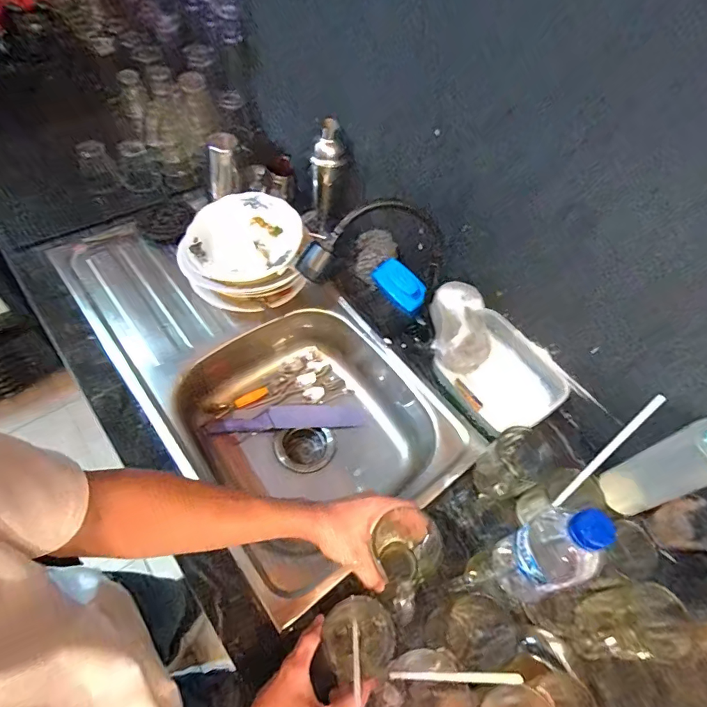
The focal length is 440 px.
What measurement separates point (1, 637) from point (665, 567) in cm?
77.1

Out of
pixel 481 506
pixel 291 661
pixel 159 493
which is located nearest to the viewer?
pixel 159 493

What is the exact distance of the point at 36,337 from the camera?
1.34 meters

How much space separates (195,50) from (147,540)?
1.01m

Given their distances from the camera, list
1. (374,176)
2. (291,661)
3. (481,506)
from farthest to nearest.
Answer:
(374,176), (481,506), (291,661)

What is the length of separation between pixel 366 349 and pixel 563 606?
0.56 metres

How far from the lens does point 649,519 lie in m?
0.66

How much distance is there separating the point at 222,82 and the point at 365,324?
2.223ft

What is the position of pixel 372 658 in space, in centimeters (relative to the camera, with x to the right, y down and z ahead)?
(2.1, 33.4, 48.4)

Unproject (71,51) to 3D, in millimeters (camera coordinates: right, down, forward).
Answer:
(-672, -721, 1054)

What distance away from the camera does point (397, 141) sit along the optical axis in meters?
0.78

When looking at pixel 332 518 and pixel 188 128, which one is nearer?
pixel 332 518

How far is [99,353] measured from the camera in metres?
0.71

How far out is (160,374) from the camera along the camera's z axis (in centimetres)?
70.2

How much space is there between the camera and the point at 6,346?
1314mm

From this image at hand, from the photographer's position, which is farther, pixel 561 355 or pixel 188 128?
pixel 188 128

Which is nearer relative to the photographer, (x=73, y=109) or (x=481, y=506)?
(x=481, y=506)

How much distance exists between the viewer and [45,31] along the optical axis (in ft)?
3.48

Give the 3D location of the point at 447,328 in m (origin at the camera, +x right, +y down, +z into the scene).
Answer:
(0.144, -0.039, 0.674)

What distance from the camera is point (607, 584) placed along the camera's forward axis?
0.56m

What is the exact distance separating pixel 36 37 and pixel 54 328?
2.841 ft

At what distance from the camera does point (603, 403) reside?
0.67 meters

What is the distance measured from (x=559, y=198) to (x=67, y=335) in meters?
0.77
